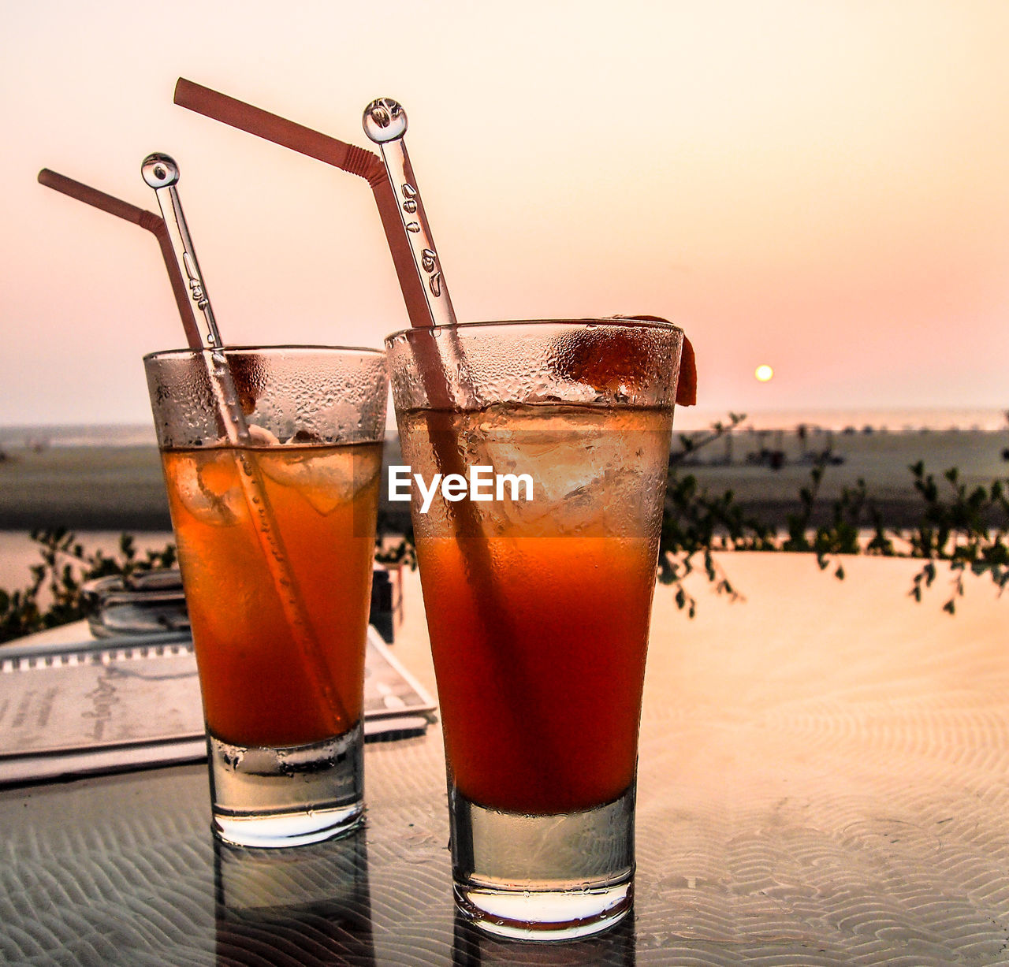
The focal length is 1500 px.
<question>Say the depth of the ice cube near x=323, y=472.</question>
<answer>42.4 cm.</answer>
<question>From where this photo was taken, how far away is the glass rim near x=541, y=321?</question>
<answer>35.2 cm.</answer>
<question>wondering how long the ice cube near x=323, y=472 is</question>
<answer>3.3 cm.</answer>
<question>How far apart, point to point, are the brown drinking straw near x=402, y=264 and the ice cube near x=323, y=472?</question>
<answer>7.2 cm.</answer>
